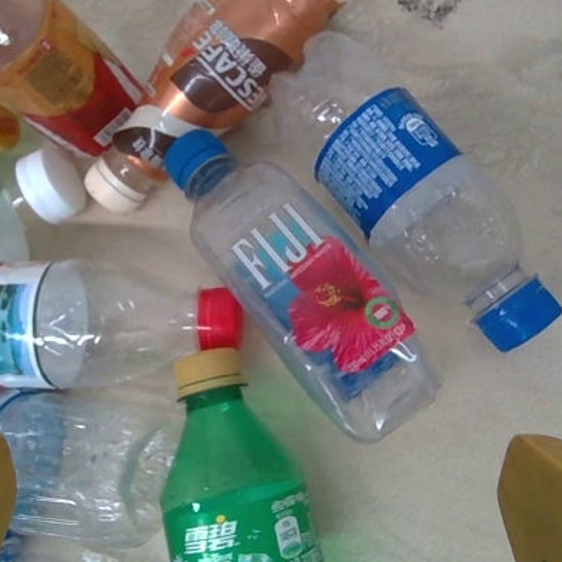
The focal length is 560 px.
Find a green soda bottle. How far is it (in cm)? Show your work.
Position in the image: (234, 502)
Edges: (162, 495), (299, 470)
Span in pixels = sqrt((299 - 162)^2 + (495 - 470)^2) = 139 px
Physical span: about 5.7 cm
Distance = focal length * physical span / span in pixels = 560 * 5.7 / 139 = 23.0 cm
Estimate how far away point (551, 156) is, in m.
0.260
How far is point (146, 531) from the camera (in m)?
0.245
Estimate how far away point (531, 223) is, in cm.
25.6
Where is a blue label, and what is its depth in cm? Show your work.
Position in the image: (390, 146)
Edges: (334, 198), (427, 115)
Span in pixels = sqrt((427 - 334)^2 + (198 - 115)^2) = 125 px
Physical span: about 5.1 cm
Distance = focal length * physical span / span in pixels = 560 * 5.1 / 125 = 22.8 cm
